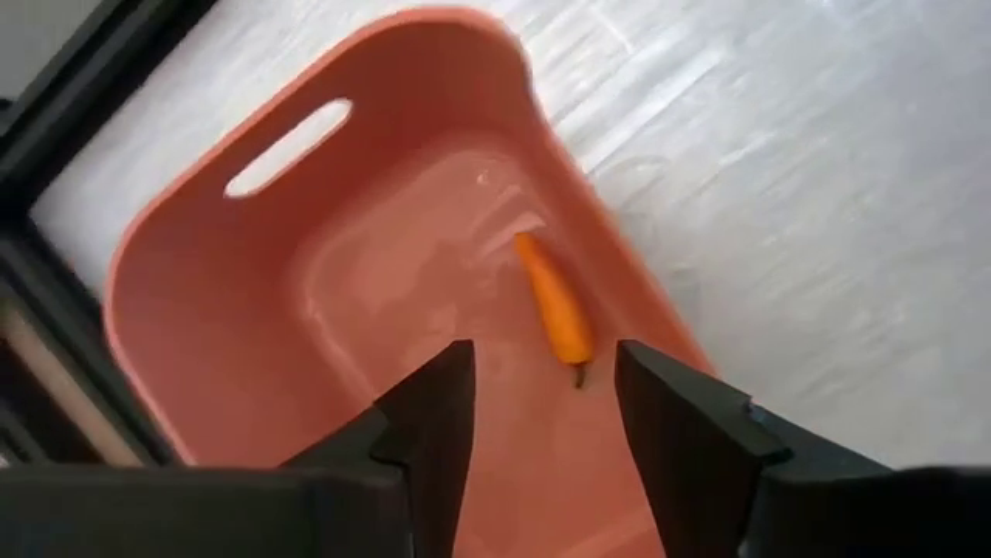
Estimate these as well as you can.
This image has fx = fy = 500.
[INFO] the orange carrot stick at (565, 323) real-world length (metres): 0.059
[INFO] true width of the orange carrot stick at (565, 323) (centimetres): 1.5
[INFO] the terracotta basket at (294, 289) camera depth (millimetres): 215
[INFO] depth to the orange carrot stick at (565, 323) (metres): 0.190
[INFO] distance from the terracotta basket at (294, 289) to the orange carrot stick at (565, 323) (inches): 4.6
